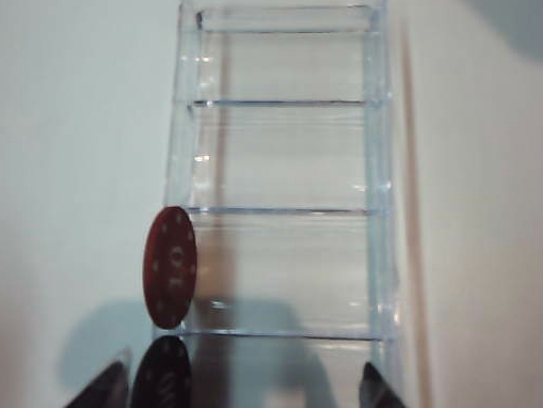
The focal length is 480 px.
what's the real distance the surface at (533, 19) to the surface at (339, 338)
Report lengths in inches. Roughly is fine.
Approximately 6 inches
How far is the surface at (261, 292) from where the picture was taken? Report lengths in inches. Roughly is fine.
Approximately 7 inches
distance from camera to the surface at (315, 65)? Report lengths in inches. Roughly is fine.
Approximately 8 inches
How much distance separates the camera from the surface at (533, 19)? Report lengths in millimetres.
Approximately 190 millimetres
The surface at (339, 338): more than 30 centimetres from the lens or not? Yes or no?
No
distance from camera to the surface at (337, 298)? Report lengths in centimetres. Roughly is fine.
Approximately 17 centimetres
